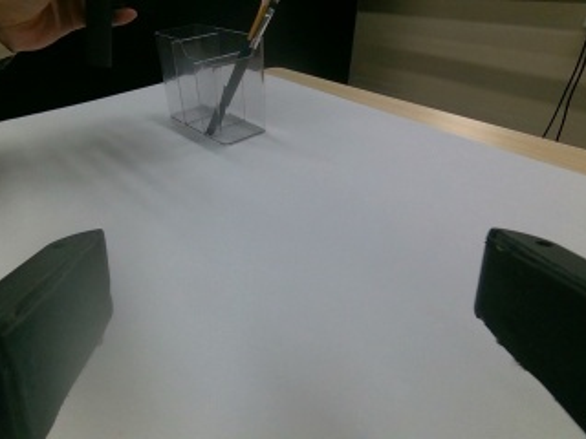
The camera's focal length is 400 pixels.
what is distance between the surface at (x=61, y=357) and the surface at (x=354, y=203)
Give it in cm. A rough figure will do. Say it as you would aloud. twenty-eight centimetres
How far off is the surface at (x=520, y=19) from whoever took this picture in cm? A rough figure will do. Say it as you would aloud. one hundred twenty-nine centimetres
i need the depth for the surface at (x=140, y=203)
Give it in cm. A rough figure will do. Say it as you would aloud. thirty-three centimetres
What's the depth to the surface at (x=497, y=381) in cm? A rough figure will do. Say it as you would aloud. twenty centimetres
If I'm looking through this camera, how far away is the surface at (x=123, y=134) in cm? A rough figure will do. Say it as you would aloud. forty-five centimetres
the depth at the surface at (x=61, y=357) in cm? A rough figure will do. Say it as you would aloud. seven centimetres
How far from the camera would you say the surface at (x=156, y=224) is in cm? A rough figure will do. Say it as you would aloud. thirty-one centimetres
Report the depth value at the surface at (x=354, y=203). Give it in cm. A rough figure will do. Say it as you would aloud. thirty-three centimetres
